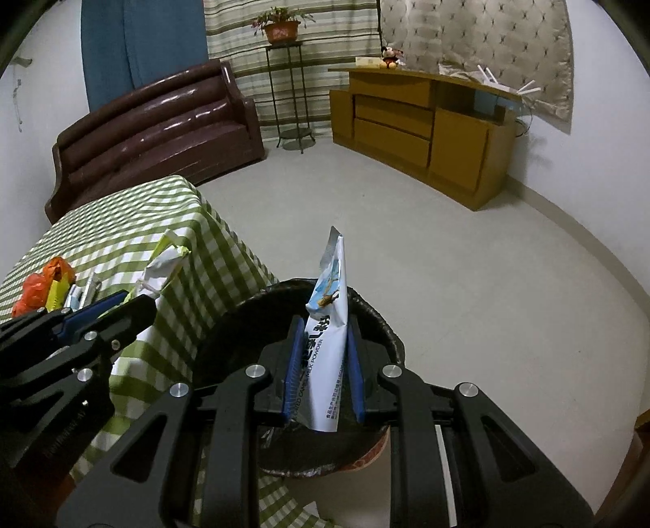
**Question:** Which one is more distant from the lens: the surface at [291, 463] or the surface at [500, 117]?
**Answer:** the surface at [500, 117]

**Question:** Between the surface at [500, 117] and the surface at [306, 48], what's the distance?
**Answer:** 157.5 centimeters

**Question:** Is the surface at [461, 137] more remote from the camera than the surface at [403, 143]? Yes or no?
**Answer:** no

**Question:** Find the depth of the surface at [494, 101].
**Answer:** 99.9 centimeters

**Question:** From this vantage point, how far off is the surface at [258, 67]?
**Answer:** 162.4 centimeters

